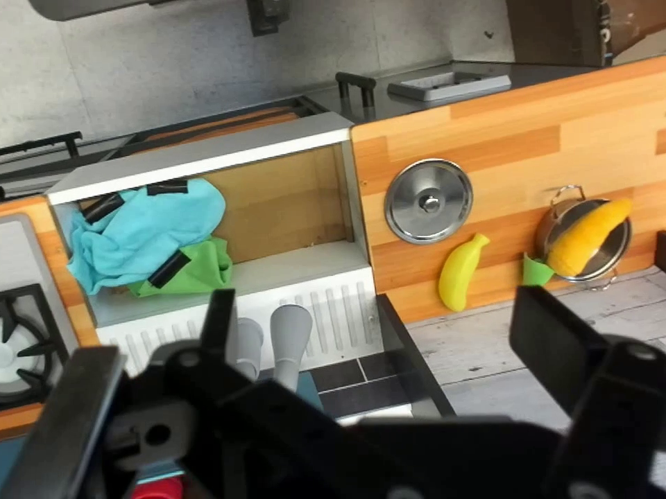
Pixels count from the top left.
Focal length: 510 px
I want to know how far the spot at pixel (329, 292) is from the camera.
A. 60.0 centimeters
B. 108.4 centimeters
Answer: A.
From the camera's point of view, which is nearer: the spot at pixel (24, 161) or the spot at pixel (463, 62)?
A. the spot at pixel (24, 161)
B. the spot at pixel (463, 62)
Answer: A.
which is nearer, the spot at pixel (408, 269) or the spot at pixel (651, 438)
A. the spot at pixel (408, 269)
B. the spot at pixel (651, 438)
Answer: B.
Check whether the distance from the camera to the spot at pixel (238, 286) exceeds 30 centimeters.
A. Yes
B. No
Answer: A.
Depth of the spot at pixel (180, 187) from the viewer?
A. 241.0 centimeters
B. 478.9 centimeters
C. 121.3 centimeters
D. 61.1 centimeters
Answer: D.
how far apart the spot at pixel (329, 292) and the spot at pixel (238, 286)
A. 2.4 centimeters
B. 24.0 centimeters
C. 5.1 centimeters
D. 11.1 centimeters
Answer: D.
